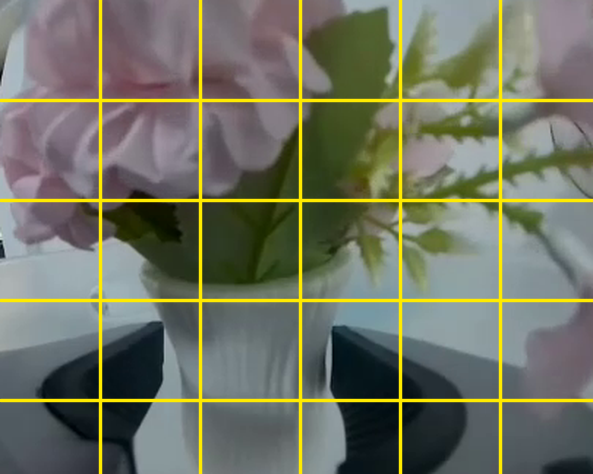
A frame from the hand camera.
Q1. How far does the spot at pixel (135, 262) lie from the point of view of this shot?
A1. I'd estimate 408 millimetres.

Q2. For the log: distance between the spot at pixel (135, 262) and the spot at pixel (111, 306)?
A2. About 113 millimetres.

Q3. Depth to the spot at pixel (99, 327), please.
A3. Its depth is about 348 millimetres.

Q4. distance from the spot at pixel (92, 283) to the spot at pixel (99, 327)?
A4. About 114 millimetres, straight-line.

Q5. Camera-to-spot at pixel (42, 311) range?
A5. 295 millimetres from the camera.

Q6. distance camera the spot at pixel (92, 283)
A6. 385 millimetres or so.

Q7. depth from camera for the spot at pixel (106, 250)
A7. Depth: 387 millimetres.

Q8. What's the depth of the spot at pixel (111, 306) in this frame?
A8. 362 millimetres or so.

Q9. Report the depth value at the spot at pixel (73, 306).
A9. That's 326 millimetres.

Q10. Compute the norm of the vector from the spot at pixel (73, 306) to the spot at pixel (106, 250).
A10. roughly 153 millimetres

